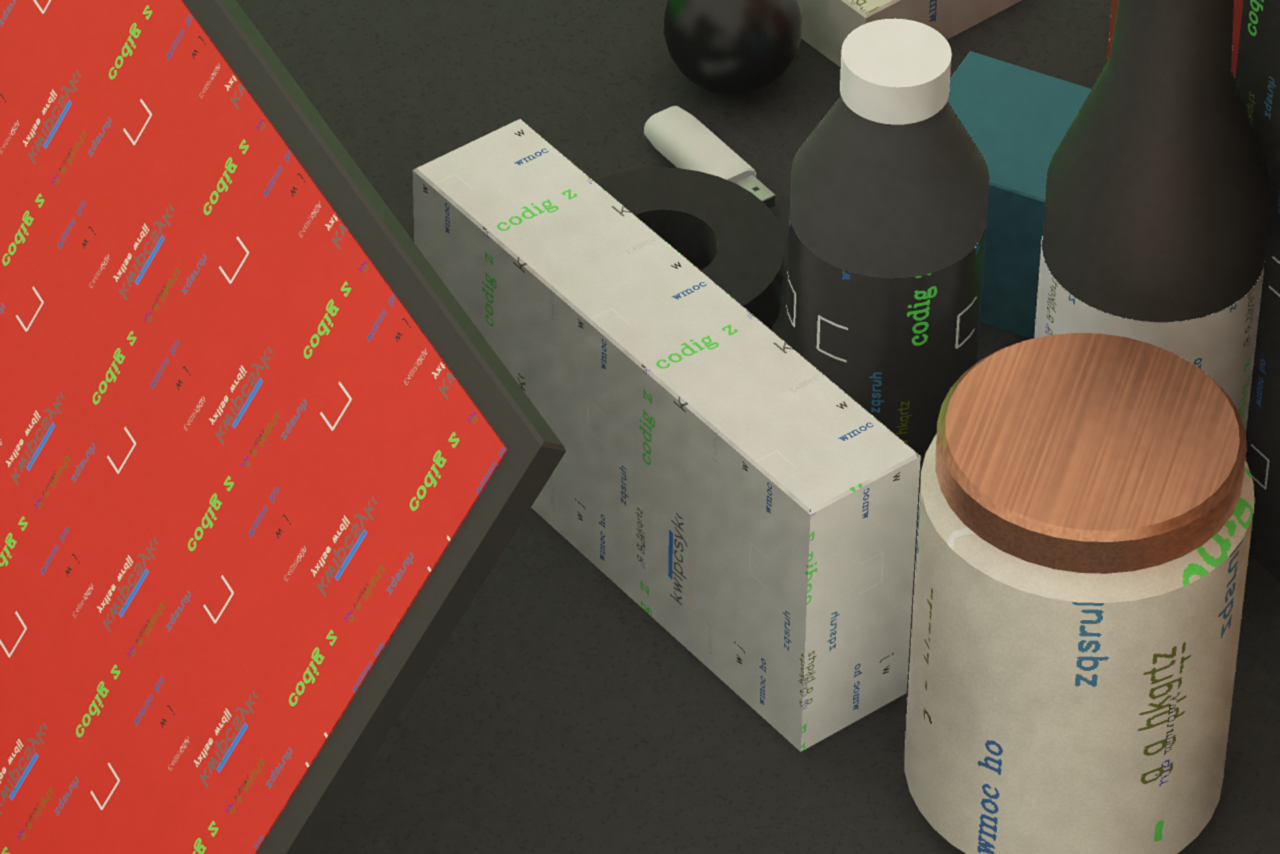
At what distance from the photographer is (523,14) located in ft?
5.84

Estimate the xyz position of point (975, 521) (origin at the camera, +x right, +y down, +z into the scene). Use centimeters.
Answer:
(8.5, 2.4, 143.3)

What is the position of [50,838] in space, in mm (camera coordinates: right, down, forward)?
(-153, 107, 1465)

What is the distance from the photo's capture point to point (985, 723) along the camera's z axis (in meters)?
1.47

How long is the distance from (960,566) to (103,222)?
246mm

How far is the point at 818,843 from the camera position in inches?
59.64

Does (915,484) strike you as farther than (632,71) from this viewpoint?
No

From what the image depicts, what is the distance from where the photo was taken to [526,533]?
1.60 m

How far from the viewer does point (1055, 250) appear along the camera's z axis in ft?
4.94

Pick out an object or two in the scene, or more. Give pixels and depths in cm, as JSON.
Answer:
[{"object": "bottle", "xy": [889, 233], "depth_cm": 154.7}, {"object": "plug", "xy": [701, 150], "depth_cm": 171.5}]

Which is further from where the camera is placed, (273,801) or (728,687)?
(728,687)

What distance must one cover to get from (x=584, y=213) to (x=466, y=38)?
0.21 metres

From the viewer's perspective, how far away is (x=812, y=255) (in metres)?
1.56

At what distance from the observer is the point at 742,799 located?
1.53 meters

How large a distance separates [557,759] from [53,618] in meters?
0.15

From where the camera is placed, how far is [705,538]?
1.53 m

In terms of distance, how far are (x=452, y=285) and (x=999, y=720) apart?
226 mm

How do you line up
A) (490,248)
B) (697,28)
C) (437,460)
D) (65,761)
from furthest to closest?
(697,28) → (490,248) → (65,761) → (437,460)
